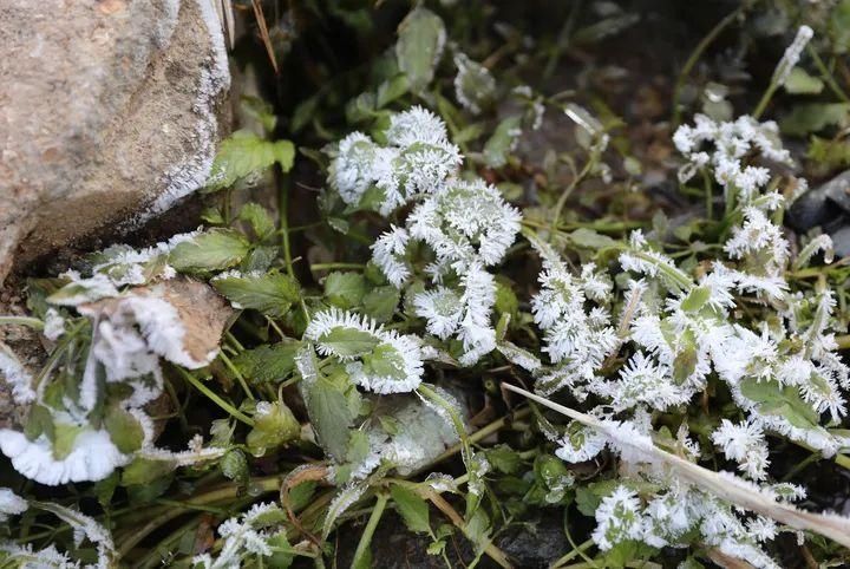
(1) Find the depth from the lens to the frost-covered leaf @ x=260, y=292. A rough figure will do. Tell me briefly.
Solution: 36 cm from the camera.
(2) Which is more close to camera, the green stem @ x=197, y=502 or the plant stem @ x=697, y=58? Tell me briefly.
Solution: The green stem, it seems.
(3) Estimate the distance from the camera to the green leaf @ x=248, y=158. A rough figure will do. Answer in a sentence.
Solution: The green leaf @ x=248, y=158 sits about 38 cm away.
